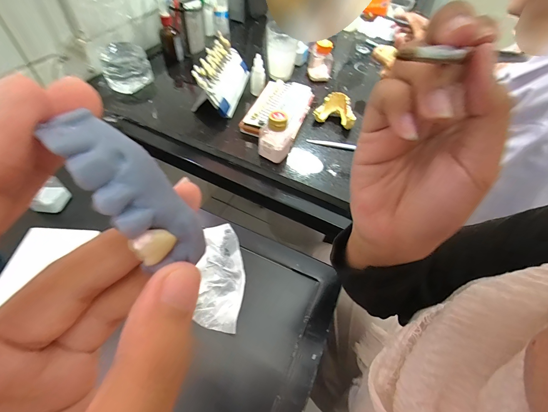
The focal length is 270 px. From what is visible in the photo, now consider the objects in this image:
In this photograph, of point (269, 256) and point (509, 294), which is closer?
point (509, 294)

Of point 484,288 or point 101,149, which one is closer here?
point 101,149

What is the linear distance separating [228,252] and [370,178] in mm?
293

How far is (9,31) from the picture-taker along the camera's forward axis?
1.357ft

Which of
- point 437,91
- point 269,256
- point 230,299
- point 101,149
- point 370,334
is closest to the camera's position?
point 101,149

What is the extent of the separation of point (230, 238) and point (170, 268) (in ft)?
1.12

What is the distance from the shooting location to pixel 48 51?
0.44 metres

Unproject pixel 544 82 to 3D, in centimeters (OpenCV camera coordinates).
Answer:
(37.1, -16.9, 36.4)

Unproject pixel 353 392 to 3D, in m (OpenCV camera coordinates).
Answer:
(0.112, 0.262, 0.375)

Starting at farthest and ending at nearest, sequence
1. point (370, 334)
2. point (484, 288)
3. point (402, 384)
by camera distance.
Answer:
point (370, 334) → point (402, 384) → point (484, 288)

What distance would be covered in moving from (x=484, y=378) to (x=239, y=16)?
2.994 feet

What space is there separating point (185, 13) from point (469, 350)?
0.71 meters

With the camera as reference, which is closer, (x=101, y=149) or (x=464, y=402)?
(x=101, y=149)

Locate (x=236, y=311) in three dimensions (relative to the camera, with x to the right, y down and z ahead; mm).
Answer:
(-48, 134, 339)

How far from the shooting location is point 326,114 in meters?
0.49

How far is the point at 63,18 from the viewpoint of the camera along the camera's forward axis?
1.264ft

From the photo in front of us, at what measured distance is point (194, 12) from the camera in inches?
22.75

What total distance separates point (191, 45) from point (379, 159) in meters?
0.64

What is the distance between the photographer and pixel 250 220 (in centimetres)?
70.9

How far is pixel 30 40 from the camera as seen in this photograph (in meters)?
0.42

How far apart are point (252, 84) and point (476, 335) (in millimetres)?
507

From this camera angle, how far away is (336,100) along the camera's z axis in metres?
0.49

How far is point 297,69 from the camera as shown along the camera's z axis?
2.027 feet
